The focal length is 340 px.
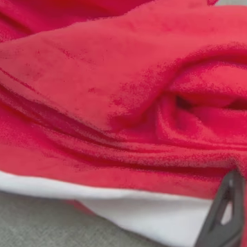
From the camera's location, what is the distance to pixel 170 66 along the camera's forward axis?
0.427ft

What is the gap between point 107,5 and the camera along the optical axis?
0.709 feet

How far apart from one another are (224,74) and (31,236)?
0.101 meters

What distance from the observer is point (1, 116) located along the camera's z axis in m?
0.180

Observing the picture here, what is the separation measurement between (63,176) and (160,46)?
0.061 m

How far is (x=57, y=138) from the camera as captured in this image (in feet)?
0.513

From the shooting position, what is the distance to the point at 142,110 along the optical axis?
0.439 ft

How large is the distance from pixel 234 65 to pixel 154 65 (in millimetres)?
31

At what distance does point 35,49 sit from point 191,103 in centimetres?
6.5

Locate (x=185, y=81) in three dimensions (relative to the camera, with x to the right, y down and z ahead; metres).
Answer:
(0.023, -0.016, 0.131)

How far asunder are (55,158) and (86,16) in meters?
0.103

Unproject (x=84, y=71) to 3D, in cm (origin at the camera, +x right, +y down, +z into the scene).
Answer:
(-1.4, -1.9, 14.5)

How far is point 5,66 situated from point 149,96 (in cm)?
6.6

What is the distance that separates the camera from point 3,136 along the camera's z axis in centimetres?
17.5

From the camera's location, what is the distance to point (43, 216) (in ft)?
0.520

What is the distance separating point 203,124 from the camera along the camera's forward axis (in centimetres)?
13.0

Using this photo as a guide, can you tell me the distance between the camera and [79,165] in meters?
0.146

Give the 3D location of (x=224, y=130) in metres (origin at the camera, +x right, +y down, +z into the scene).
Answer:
(0.036, 0.002, 0.124)
